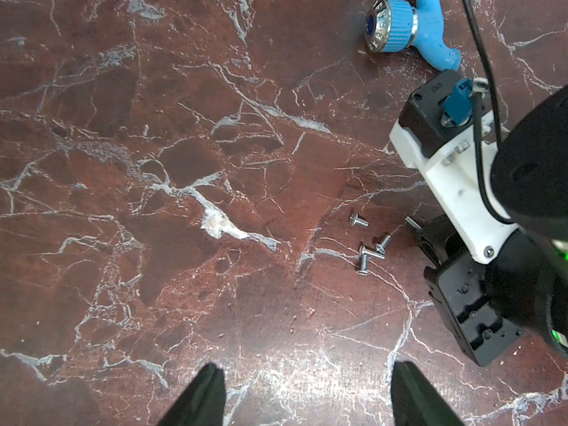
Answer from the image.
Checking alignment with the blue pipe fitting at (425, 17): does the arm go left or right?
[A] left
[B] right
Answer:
[B]
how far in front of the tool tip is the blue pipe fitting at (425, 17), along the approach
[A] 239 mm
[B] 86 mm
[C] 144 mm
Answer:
[A]
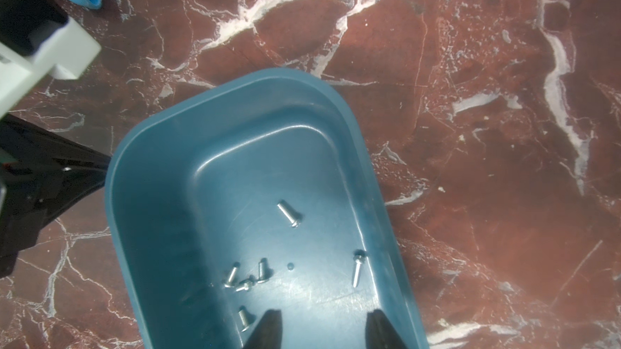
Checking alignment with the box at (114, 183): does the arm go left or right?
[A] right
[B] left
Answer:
[B]
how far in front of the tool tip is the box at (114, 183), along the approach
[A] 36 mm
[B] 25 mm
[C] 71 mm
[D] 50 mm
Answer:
[C]
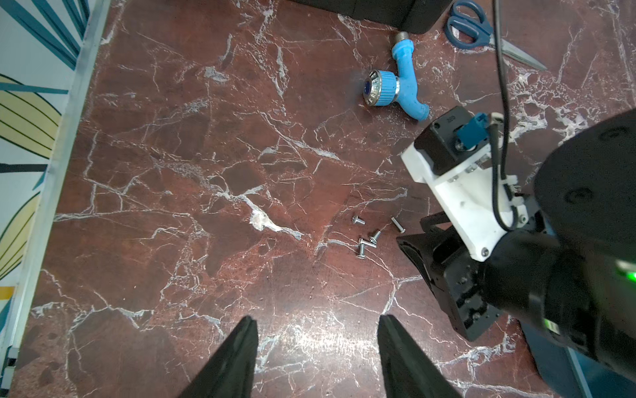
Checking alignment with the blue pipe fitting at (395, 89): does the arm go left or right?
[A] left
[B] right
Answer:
[B]
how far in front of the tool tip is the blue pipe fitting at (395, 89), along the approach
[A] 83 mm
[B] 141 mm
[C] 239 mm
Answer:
[C]
